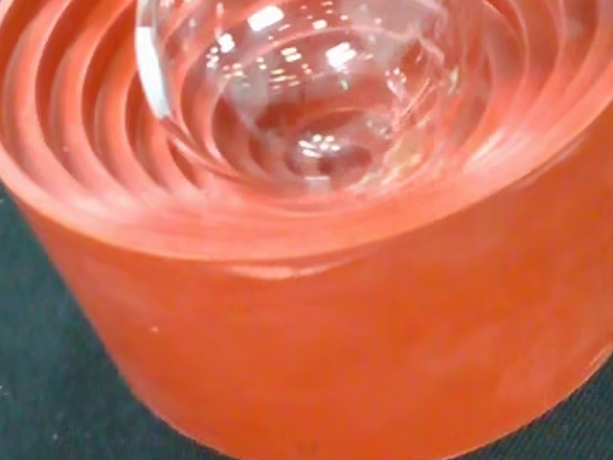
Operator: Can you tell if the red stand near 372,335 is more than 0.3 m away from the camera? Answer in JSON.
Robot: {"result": false}
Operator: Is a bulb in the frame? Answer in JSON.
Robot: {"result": true}
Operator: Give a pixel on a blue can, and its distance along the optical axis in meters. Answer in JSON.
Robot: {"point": null, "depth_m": null}
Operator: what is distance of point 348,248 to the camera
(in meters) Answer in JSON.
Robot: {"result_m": 0.111}
